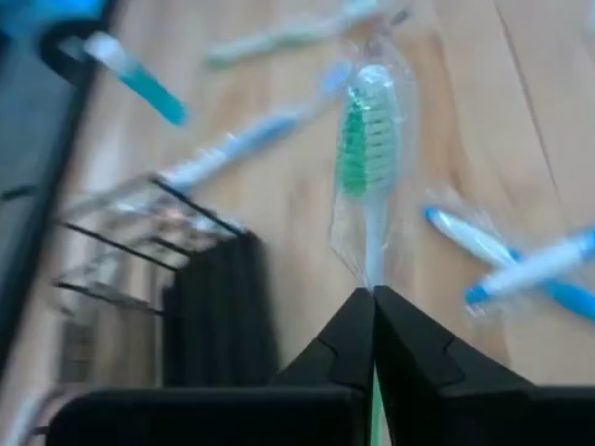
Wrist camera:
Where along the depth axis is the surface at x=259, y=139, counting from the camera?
about 34 cm
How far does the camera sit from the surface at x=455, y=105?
about 27 cm
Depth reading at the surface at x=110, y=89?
about 50 cm
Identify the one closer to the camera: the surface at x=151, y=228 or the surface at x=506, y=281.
the surface at x=506, y=281
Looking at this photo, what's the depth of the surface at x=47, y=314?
about 38 cm
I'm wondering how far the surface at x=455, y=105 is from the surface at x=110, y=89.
about 40 cm
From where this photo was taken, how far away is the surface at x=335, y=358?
about 7 cm
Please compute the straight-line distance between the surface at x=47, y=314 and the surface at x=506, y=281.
about 38 cm
